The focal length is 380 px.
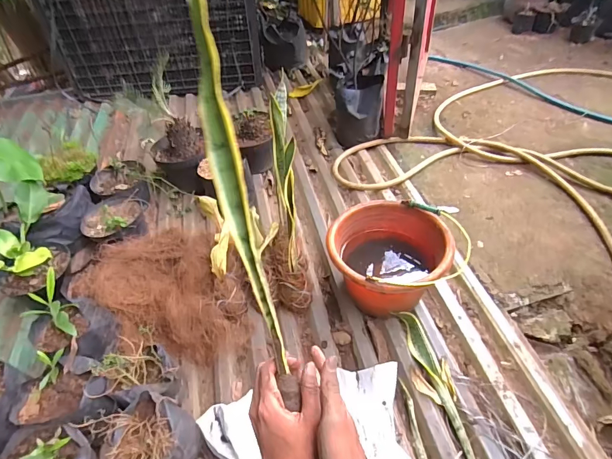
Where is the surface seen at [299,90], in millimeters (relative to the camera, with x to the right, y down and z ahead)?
(-31, -650, 1795)

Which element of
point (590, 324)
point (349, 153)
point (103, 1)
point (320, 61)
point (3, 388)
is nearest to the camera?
point (3, 388)

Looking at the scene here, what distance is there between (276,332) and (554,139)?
145.7cm

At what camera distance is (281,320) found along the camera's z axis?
959mm

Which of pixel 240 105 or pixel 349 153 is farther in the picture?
pixel 240 105

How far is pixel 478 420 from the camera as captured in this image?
0.768 m

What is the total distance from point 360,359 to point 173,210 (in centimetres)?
77.9

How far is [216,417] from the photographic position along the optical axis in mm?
778

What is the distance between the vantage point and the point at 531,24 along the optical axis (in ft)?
7.023

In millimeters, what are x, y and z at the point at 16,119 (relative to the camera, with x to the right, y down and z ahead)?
(-1289, -491, 1710)

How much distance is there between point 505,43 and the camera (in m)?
2.120

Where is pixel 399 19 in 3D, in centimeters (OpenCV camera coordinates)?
(28.4, -63.5, 116.3)

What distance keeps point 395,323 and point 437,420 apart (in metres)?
0.230

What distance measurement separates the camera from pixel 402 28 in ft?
3.876

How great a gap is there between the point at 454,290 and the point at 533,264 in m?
0.238

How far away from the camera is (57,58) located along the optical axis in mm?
1657

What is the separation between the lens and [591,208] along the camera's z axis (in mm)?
1157

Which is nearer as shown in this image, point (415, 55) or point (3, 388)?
point (3, 388)

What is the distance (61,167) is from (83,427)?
0.770 meters

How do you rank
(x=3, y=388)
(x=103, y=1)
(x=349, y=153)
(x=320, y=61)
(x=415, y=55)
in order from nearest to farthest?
(x=3, y=388)
(x=415, y=55)
(x=349, y=153)
(x=103, y=1)
(x=320, y=61)

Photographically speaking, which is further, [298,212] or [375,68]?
[375,68]

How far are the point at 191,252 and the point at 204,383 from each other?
35.2cm

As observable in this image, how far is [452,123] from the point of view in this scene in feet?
5.186
